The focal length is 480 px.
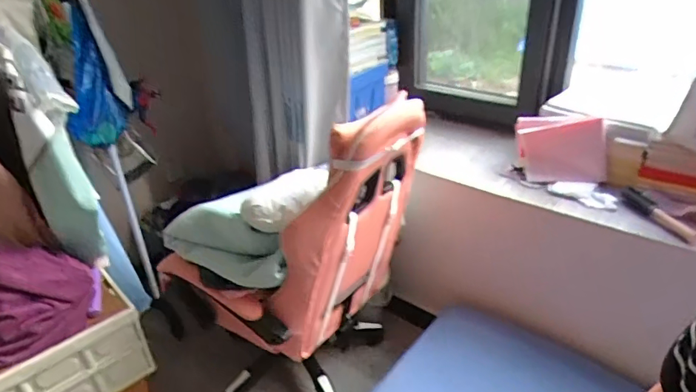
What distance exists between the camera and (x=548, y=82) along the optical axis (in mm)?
1847

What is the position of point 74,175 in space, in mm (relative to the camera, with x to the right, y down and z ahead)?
(-645, -48, 1144)

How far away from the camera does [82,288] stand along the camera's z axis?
3.846ft

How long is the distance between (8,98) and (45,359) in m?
0.578

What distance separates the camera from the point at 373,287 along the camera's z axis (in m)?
1.536

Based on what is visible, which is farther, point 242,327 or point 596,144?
point 596,144

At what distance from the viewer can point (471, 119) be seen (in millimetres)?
1898

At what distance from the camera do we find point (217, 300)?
1.174 meters

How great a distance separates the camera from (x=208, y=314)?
1.368 m

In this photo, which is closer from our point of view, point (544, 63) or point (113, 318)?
point (113, 318)

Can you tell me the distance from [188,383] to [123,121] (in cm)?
84.5

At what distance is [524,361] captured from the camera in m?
1.502

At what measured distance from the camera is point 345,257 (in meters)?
1.211

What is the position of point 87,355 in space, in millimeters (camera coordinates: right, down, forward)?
(-621, 378, 1151)

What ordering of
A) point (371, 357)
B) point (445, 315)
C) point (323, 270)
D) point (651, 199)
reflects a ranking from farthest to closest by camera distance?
point (371, 357), point (445, 315), point (651, 199), point (323, 270)

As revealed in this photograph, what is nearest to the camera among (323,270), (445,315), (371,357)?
(323,270)

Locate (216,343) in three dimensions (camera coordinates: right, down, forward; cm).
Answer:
(-44.3, 49.8, 163.3)

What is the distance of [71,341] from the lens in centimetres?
112.5

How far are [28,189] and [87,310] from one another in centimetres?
31.5

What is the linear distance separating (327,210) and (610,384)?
112.0 cm

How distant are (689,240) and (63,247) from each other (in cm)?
157.8

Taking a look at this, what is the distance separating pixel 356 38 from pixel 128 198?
2.952 feet

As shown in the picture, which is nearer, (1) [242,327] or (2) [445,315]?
(1) [242,327]
